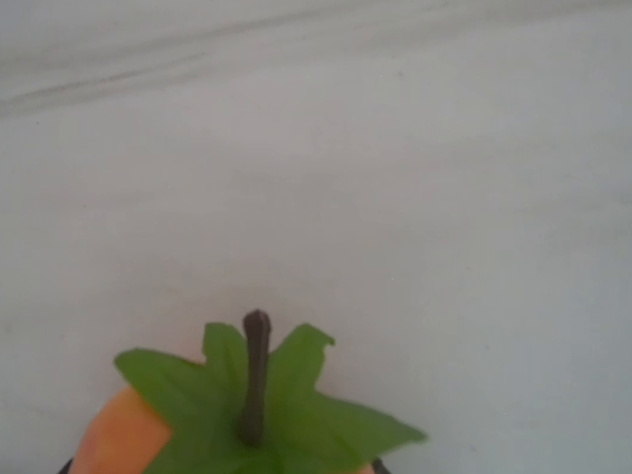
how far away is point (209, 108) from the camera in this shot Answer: About 10.5cm from the camera.
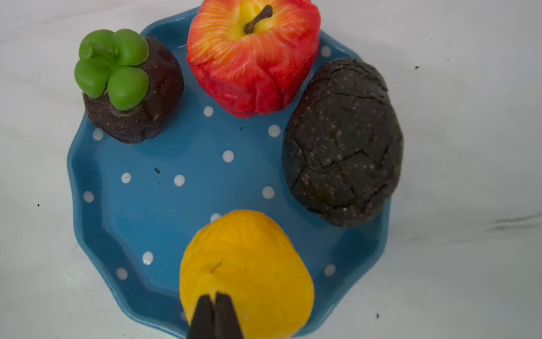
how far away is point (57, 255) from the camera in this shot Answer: About 19.2cm from the camera.
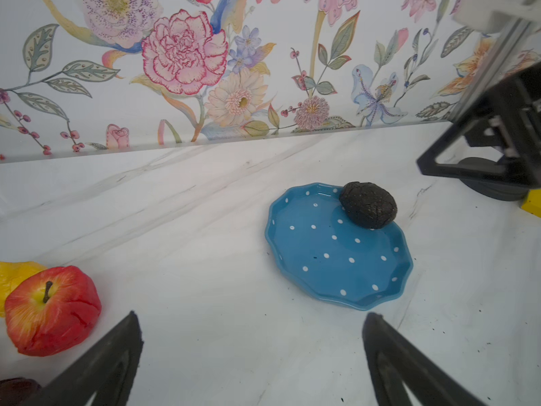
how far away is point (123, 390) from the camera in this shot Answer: About 8.0cm from the camera.
